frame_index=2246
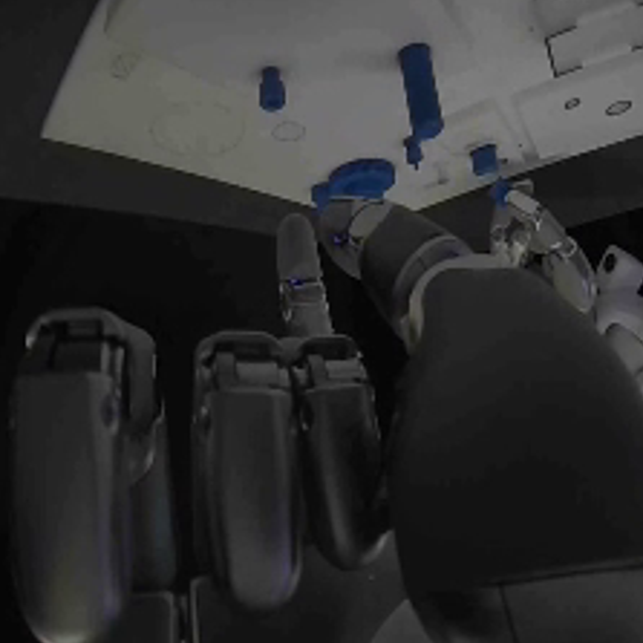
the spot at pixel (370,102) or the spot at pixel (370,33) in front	spot at pixel (370,33)
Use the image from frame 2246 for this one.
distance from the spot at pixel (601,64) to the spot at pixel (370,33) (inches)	6
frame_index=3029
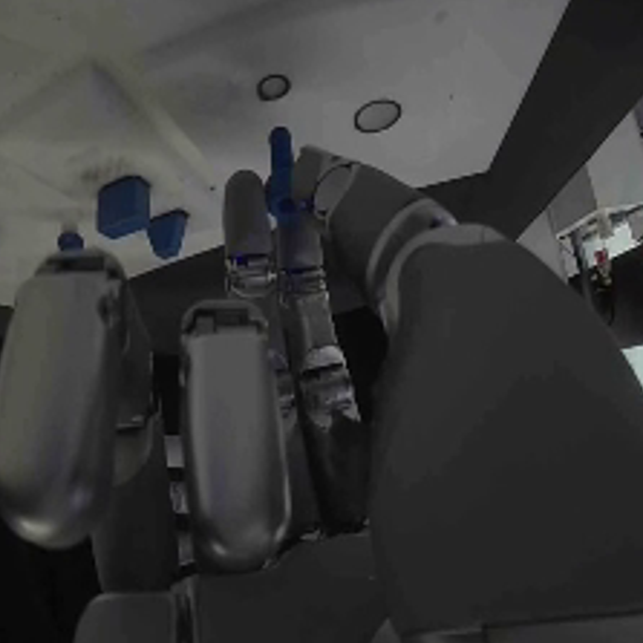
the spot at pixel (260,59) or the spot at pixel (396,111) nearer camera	spot at pixel (260,59)
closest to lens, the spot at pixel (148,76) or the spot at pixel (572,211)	spot at pixel (148,76)
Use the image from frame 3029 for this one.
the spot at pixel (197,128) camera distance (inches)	6
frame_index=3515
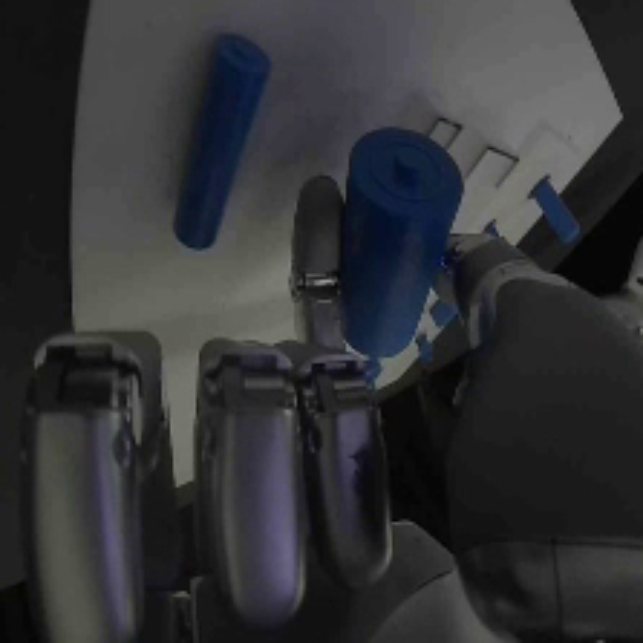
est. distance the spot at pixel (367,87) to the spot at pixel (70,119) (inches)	4
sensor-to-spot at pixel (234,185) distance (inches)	5
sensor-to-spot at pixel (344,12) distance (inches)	4
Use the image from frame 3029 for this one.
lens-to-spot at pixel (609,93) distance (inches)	7
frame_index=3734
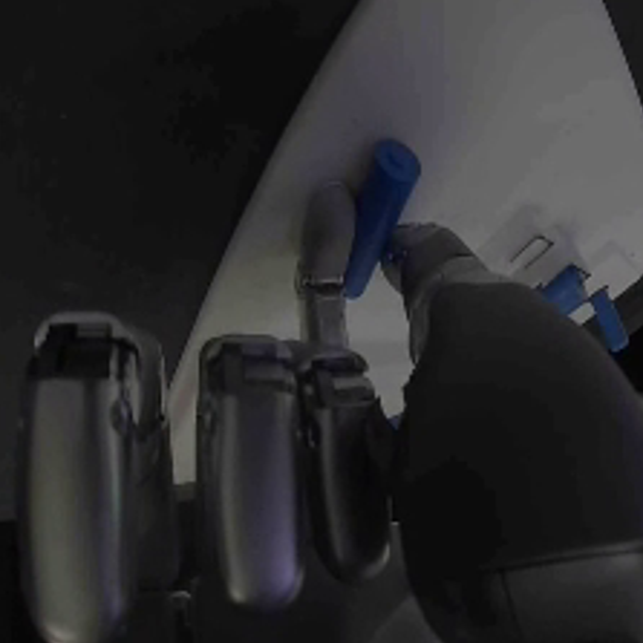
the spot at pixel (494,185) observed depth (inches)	6
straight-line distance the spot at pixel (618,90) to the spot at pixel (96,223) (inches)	8
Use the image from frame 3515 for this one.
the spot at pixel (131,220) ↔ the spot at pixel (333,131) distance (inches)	3
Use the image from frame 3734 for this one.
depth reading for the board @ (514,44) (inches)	4
